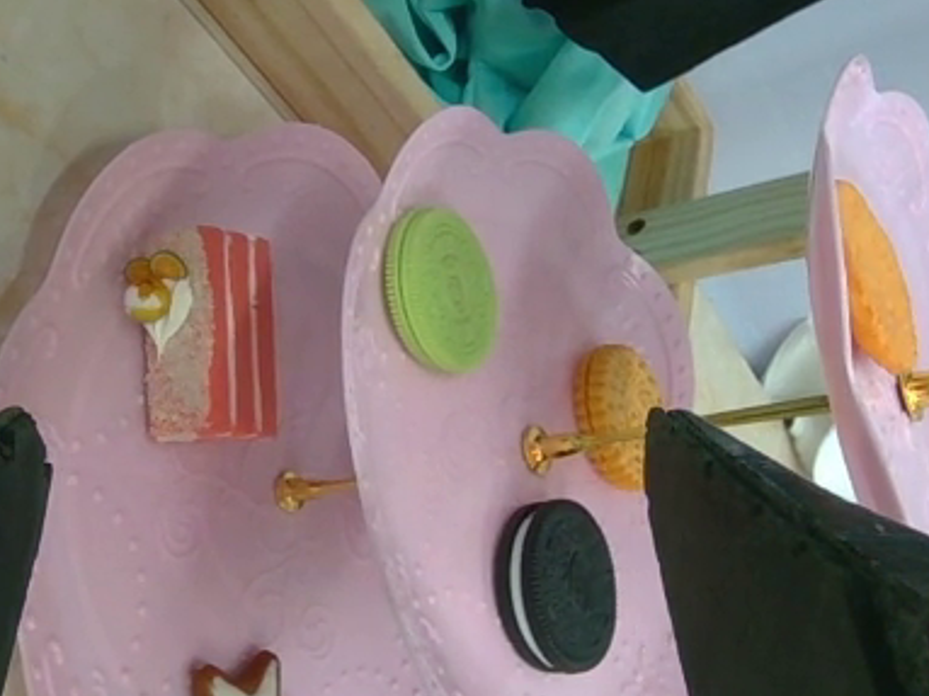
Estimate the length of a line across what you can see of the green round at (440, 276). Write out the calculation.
True size: about 4.3 cm
Edges: (440, 209), (440, 372)
Apparent size = 372 - 209 = 163 px
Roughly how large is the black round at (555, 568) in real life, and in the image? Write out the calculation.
True size: about 4.5 cm
Edges: (555, 500), (555, 672)
Apparent size = 672 - 500 = 172 px
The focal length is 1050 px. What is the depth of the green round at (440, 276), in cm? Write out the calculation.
Distance from the camera = focal length * true size / apparent size = 1050 * 4.3 / 163 = 27.7 cm
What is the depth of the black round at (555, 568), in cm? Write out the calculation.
Distance from the camera = focal length * true size / apparent size = 1050 * 4.5 / 172 = 27.5 cm
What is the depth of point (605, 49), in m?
0.388
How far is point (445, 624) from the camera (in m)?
0.253
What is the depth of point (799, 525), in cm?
10.0
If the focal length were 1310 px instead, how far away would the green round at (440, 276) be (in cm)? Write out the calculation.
Distance from the camera = focal length * true size / apparent size = 1310 * 4.3 / 163 = 34.6 cm
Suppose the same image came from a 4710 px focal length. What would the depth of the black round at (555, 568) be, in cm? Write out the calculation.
Distance from the camera = focal length * true size / apparent size = 4710 * 4.5 / 172 = 123.2 cm
